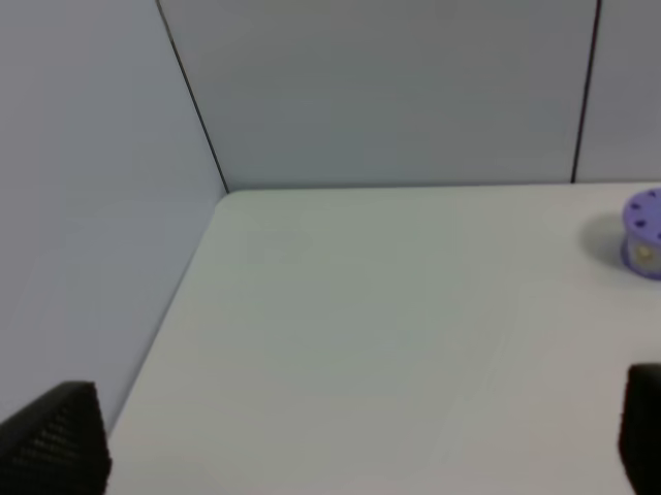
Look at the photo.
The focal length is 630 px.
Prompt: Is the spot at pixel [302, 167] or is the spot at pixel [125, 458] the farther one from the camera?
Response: spot at pixel [302, 167]

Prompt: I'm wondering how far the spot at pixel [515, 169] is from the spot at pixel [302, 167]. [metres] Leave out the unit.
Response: 0.236

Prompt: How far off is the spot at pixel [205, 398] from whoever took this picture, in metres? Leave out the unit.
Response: 0.539

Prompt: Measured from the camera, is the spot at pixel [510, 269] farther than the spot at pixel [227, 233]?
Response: no

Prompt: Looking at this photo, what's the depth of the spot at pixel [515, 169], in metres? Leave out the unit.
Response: 0.683

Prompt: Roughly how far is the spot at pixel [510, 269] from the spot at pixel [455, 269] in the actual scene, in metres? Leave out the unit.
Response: 0.051

